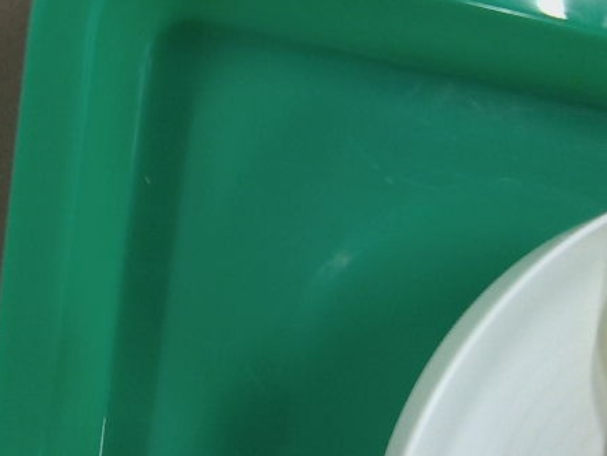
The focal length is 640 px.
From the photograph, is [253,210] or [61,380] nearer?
[61,380]

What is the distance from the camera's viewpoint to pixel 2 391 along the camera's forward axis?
0.476 ft

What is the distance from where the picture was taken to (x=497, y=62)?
18.4 centimetres

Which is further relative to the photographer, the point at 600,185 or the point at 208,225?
the point at 600,185

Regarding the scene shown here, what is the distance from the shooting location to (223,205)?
18.1cm

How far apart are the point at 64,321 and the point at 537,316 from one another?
118 millimetres

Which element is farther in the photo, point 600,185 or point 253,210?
point 600,185

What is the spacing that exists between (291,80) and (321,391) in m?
0.092

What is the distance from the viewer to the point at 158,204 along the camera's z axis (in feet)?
0.584

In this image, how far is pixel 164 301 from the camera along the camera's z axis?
0.591 ft

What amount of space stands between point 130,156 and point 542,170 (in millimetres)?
125

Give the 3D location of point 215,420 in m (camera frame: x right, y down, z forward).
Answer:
(-0.026, 0.056, 0.185)

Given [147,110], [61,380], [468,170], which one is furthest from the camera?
[468,170]

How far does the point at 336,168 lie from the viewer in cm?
18.7

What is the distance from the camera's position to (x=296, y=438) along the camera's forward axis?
191mm

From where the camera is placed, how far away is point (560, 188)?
20.3 cm

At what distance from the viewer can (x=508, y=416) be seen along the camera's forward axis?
16.9 cm

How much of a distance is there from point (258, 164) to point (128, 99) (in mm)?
38

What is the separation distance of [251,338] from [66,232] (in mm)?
63

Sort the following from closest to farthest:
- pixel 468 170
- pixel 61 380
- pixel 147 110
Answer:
pixel 61 380
pixel 147 110
pixel 468 170

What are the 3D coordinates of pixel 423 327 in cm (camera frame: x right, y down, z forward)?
(3.7, 3.1, 19.7)

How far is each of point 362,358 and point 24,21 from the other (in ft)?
0.433

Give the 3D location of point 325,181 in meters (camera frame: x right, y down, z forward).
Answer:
(0.006, -0.014, 0.187)
